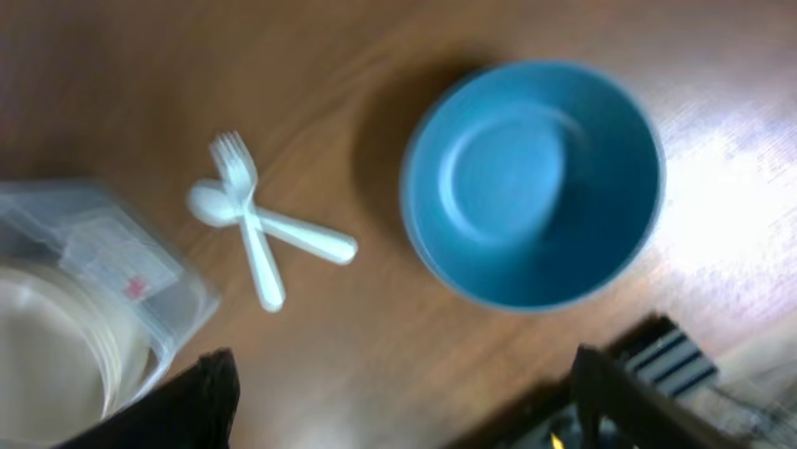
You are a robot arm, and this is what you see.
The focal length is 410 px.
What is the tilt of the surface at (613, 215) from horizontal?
About 62 degrees.
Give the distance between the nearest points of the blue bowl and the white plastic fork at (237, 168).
About 5.3 inches.
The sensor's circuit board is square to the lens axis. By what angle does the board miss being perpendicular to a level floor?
About 75 degrees.
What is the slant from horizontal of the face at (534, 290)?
About 67 degrees.
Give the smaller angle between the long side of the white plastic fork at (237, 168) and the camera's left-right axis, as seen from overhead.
About 76 degrees.
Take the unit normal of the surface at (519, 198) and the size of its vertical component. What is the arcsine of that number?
About 89 degrees.
